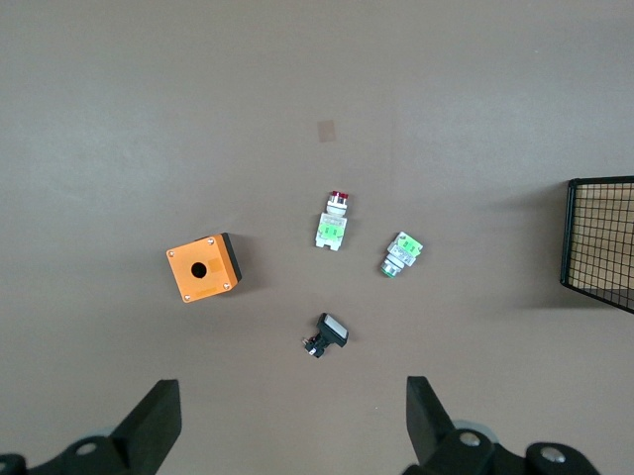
**how far away is the spot at pixel (115,47) from the camera in this shot
I need it in inches. Digits only.**
21.3

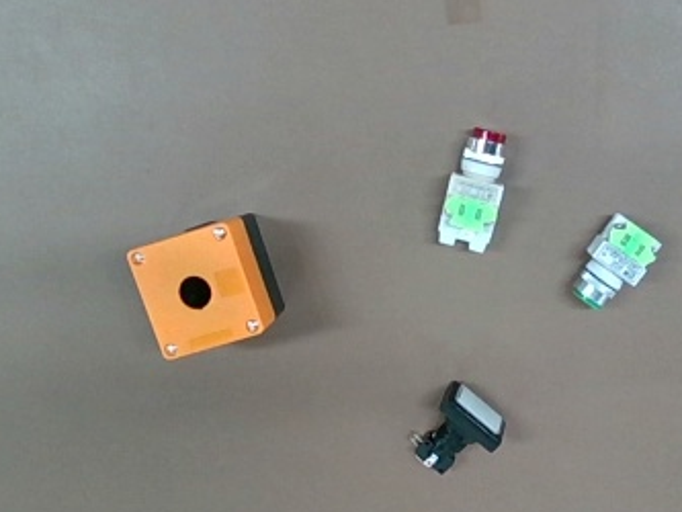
**how far away is the spot at pixel (578,142) from the camera in this shot
I need it in inches. Digits only.**
21.0

